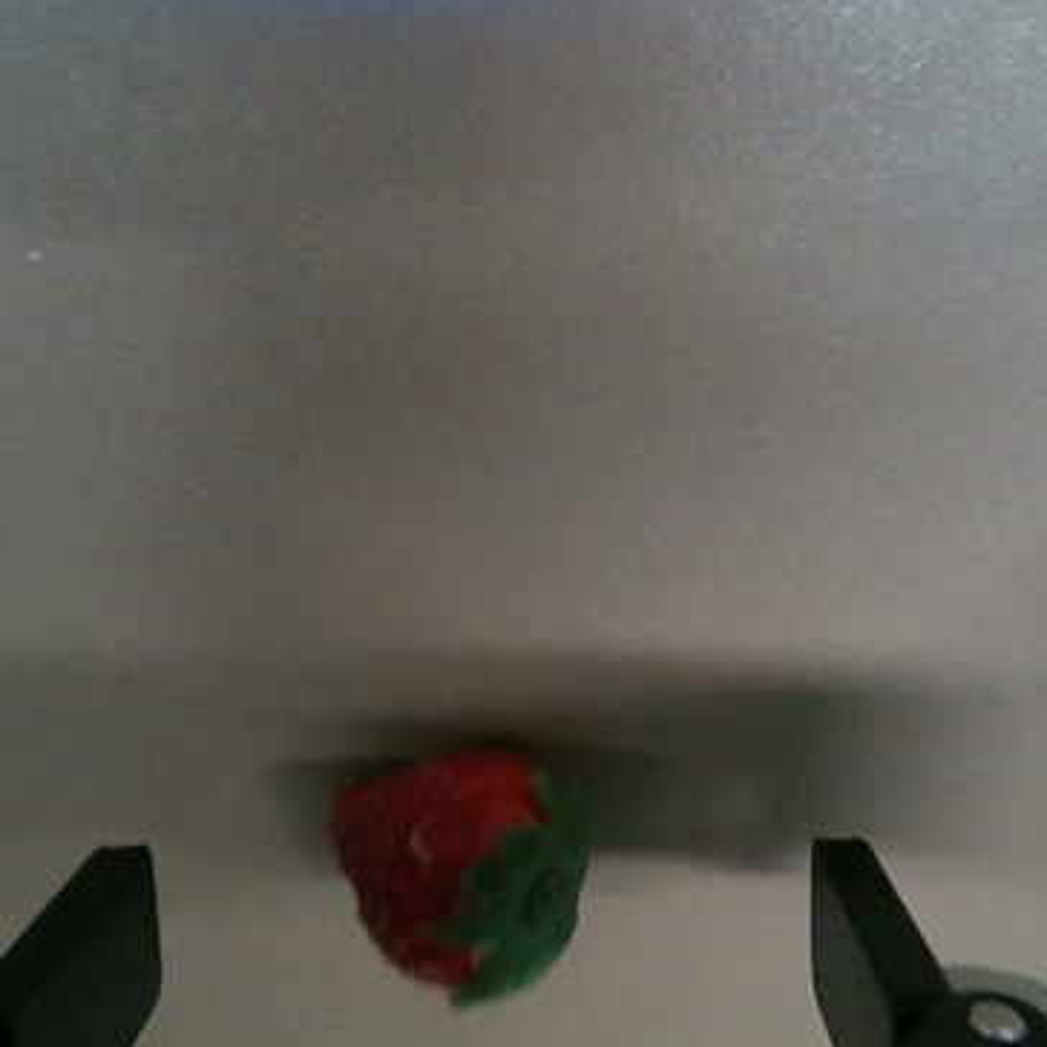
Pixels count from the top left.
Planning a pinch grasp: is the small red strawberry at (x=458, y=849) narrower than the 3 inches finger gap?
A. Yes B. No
A
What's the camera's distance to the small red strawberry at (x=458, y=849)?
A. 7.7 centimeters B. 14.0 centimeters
B
